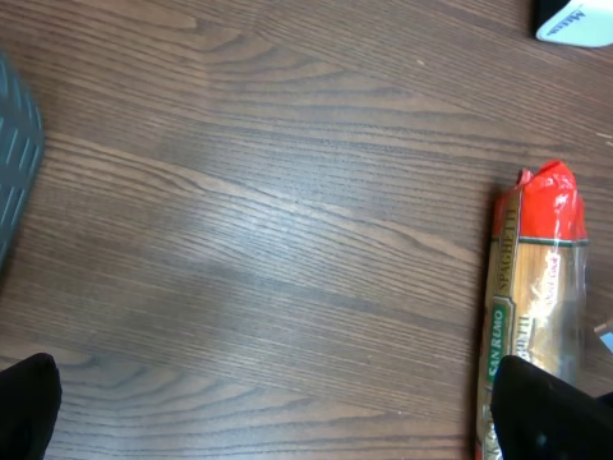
Distance from the fingertips to the white barcode scanner: 45 cm.
